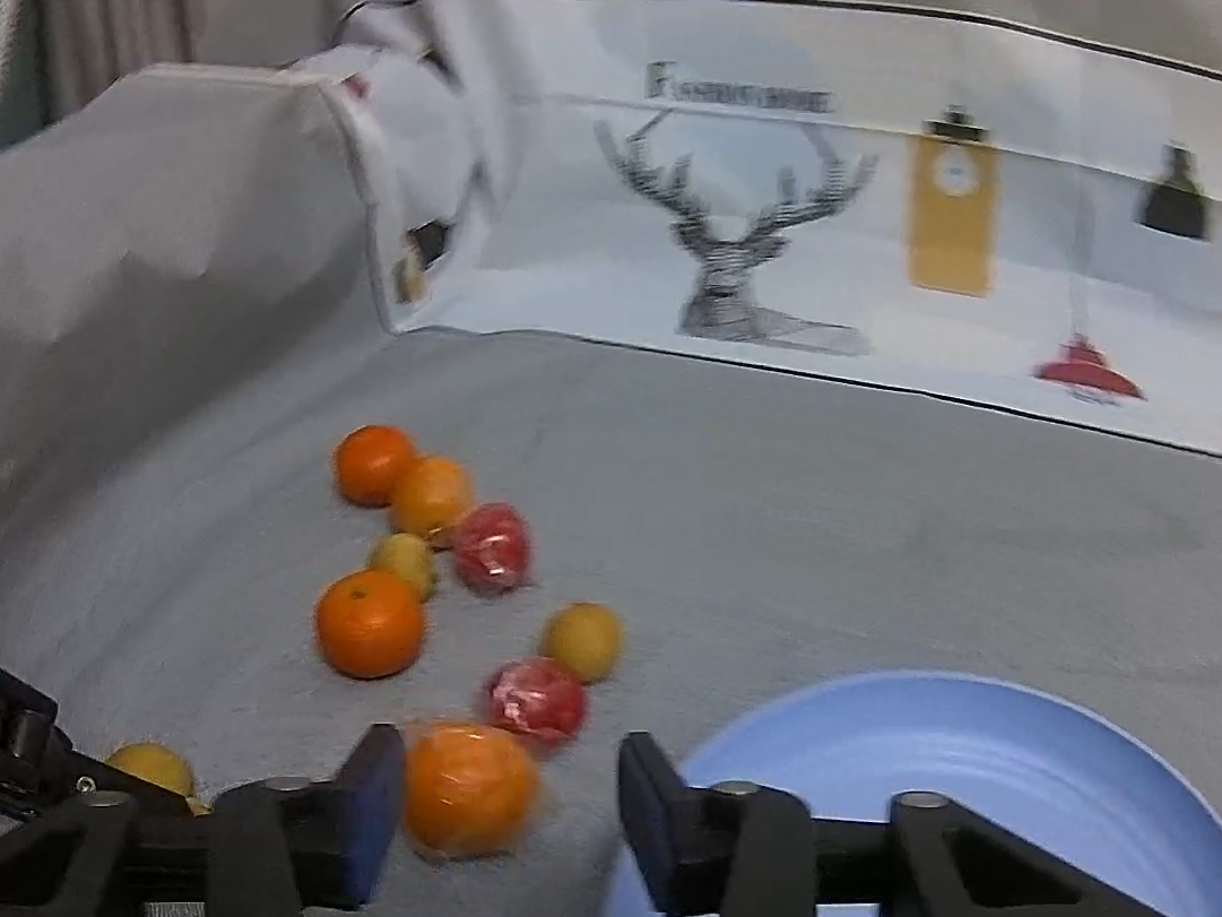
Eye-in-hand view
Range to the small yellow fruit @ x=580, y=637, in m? approx. 0.282 m
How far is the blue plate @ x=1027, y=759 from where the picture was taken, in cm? approx. 23.0 cm
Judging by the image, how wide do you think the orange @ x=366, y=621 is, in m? approx. 0.038 m
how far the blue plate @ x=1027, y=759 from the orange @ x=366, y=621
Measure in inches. approx. 8.8 in
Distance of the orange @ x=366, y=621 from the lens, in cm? approx. 28.2 cm
